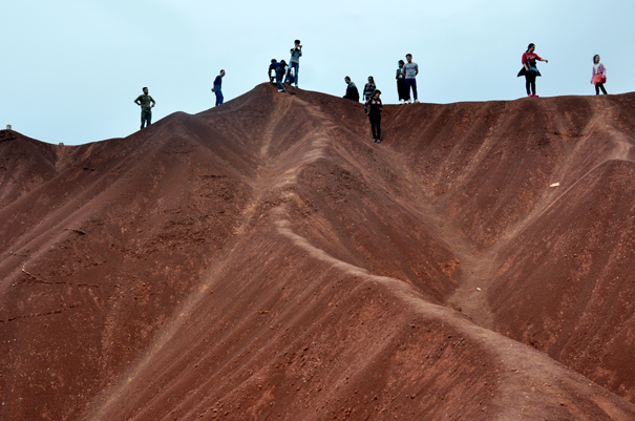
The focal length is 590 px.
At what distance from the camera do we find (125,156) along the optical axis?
82.3 feet

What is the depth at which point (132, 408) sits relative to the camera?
13967mm

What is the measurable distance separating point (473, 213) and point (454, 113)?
7646 mm

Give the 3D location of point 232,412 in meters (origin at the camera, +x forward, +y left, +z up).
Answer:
(11.03, 1.60, -3.80)

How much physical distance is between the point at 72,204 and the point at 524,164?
17940 mm

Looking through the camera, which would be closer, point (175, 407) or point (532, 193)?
point (175, 407)

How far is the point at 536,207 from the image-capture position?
2215 cm

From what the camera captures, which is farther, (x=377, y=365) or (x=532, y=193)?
(x=532, y=193)

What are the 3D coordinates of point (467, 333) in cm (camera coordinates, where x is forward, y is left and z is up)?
(911, -227, -186)

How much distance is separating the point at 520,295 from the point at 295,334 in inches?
322

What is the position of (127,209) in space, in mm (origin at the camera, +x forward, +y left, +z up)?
(21107, 6855, 41)

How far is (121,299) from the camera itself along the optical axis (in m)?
17.7

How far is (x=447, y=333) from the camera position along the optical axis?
9339mm

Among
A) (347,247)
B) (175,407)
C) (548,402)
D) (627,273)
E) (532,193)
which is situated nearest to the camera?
(548,402)

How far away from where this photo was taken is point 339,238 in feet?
63.4

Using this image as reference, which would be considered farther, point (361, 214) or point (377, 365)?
point (361, 214)

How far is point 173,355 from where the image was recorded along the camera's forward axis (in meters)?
15.3

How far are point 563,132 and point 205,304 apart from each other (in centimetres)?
1686

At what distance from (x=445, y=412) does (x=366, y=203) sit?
46.4 ft

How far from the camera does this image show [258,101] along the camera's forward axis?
104 ft

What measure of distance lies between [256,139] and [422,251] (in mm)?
11724

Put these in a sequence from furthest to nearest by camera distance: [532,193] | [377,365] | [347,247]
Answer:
[532,193] → [347,247] → [377,365]

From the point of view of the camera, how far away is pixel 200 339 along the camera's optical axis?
592 inches
